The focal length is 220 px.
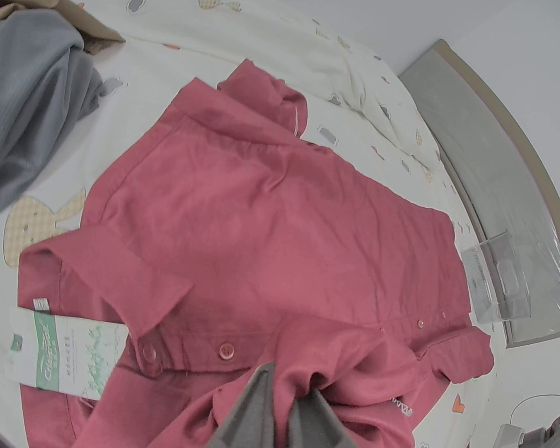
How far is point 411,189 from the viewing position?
46.1 centimetres

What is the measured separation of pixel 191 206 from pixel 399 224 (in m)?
0.321

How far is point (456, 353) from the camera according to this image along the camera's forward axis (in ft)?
0.808

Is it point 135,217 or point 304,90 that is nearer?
point 135,217

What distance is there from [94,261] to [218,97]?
18.5 cm

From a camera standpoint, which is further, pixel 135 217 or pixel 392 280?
pixel 392 280

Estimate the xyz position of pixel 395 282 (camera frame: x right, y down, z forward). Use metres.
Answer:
(0.161, 0.078, 0.270)

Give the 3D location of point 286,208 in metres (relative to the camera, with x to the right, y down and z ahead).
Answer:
(0.007, -0.016, 0.228)

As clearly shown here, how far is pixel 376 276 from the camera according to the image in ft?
0.836

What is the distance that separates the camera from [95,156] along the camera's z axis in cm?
15.2

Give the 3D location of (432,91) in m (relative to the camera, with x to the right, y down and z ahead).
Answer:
(0.797, -0.729, 0.918)

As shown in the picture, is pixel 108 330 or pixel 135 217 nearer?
pixel 108 330

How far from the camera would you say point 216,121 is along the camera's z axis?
0.206m

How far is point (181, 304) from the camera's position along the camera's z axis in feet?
0.447

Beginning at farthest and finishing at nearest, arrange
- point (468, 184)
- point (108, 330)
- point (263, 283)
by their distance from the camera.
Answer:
1. point (468, 184)
2. point (263, 283)
3. point (108, 330)

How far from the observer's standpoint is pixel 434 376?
0.215 meters

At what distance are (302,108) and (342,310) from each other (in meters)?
0.245

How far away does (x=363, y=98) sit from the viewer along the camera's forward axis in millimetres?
456

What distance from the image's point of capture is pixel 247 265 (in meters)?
0.177

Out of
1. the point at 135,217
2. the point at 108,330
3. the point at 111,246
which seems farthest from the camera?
the point at 135,217

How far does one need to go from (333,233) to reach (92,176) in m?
0.246

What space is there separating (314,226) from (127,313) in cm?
19.2

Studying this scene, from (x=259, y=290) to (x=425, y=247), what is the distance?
348 mm
